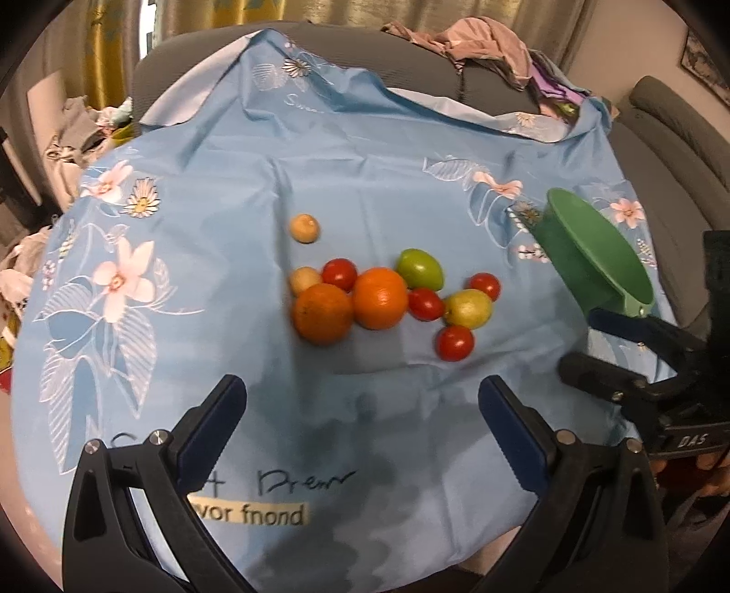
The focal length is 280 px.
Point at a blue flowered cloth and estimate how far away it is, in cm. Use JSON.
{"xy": [227, 192], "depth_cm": 24.6}
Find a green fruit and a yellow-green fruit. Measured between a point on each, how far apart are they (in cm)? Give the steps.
Green fruit: at (420, 269), depth ≈ 22.6 cm
Yellow-green fruit: at (468, 309), depth ≈ 20.6 cm
Offset across the image ≈ 4.7 cm
Depth offset = 22.6 - 20.6 = 2.0 cm
Total distance = √(offset across the image² + depth offset²) = √(4.7² + 2.0²) = 5.1 cm
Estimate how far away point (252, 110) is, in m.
0.37
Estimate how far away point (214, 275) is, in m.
0.21
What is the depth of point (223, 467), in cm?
13.0
